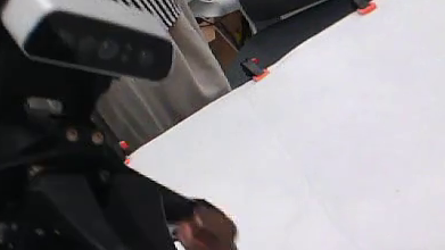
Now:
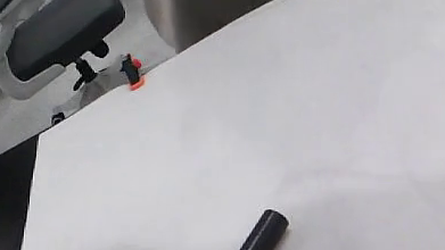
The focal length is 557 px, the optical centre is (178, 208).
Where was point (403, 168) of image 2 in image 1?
[339, 223]
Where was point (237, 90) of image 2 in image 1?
[207, 163]
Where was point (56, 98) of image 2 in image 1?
hidden
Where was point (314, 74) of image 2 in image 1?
[271, 147]
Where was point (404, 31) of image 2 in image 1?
[343, 107]
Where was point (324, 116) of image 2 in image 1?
[278, 182]
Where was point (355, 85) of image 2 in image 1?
[303, 155]
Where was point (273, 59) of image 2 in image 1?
[238, 135]
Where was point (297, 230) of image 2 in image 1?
out of view
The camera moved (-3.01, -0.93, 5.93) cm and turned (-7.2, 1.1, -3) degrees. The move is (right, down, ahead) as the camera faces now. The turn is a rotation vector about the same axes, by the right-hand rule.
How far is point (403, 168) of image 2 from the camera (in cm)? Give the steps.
In image 1: (339, 223)
Lens distortion: small
Without the rotation = (339, 223) rotated by (7.2, -1.1, 3) degrees = (329, 161)
Disparity in x = 329 − 403 = -74 px
Pixels from centre = 329 − 178 = 151 px
Depth = (focal length × move right − pixels from centre × move ahead) / disparity = (557 × (-3.01) − 151 × 5.93) / (-74) = (-1676.57 − 895.43) / (-74) = -2572 / (-74) = 34.8 cm
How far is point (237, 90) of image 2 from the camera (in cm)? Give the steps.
In image 1: (207, 163)
Lens distortion: small
Without the rotation = (207, 163) rotated by (7.2, -1.1, 3) degrees = (201, 93)
Disparity in x = 201 − 237 = -36 px
Pixels from centre = 201 − 178 = 23 px
Depth = (focal length × move right − pixels from centre × move ahead) / disparity = (557 × (-3.01) − 23 × 5.93) / (-36) = (-1676.57 − 136.39) / (-36) = -1812.96 / (-36) = 50.4 cm
